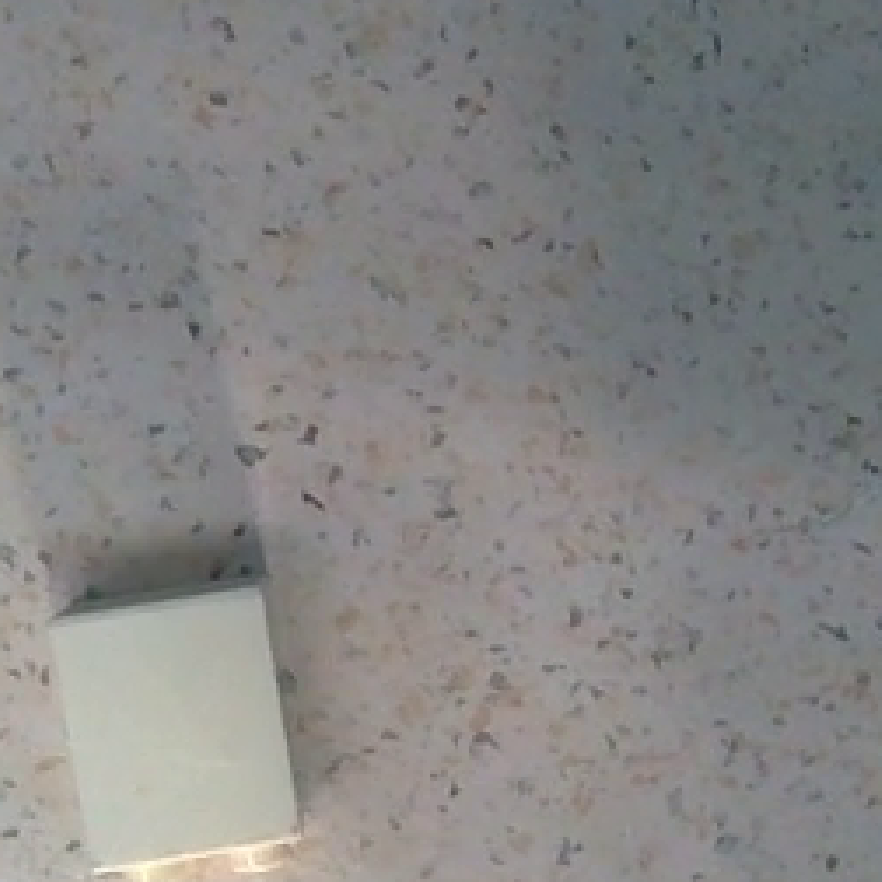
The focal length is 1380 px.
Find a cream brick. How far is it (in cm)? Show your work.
Position in the image: (173, 729)
Endpoints: (153, 598), (196, 857)
Size in the image = √((196 - 153)² + (857 - 598)²) = 263 px
Actual size ≈ 3.8 cm
Depth = focal length · actual size / size in the image = 1380 · 3.8 / 263 = 19.9 cm
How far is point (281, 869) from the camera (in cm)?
21.7
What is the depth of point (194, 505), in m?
0.21
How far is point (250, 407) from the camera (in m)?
0.21
